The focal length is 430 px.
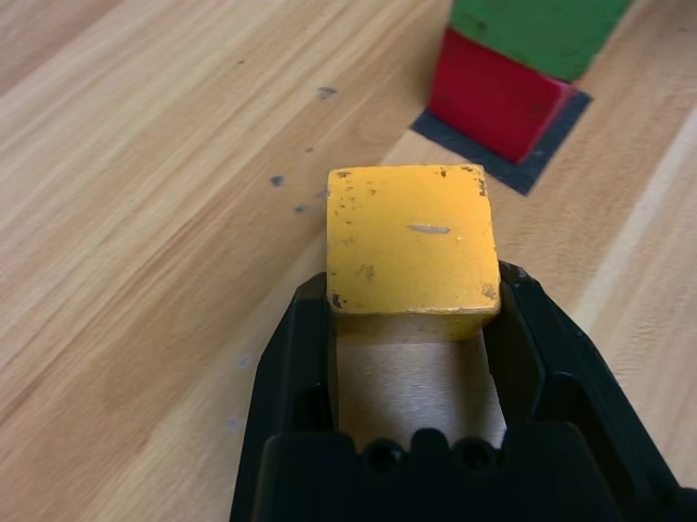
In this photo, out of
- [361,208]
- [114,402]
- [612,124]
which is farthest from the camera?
[612,124]

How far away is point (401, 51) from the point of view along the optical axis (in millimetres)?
174

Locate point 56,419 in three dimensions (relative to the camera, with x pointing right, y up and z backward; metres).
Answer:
(-0.086, -0.046, -0.126)

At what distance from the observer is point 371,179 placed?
0.106m

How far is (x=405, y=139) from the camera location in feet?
0.522

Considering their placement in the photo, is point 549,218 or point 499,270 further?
point 549,218

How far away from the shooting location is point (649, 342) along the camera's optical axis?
13.2 centimetres

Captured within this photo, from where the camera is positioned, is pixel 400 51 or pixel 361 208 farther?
pixel 400 51

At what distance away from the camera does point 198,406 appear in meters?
0.127

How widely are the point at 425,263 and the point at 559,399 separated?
0.038 meters

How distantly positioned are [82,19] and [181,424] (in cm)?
17.4

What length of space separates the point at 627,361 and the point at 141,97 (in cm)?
19.5

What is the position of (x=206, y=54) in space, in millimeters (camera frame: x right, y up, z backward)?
(-58, 85, -174)

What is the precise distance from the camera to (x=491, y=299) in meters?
0.096

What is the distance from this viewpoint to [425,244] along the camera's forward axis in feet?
0.329

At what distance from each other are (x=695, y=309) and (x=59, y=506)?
0.197 meters

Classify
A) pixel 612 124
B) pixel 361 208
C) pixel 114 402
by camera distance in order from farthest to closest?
pixel 612 124
pixel 114 402
pixel 361 208

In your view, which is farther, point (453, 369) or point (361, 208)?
point (453, 369)

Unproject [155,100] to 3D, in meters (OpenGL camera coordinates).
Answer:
(-0.075, 0.063, -0.167)

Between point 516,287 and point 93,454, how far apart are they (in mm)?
125

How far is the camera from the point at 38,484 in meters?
0.120

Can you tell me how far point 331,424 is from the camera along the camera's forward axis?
86 mm

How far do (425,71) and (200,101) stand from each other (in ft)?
0.291
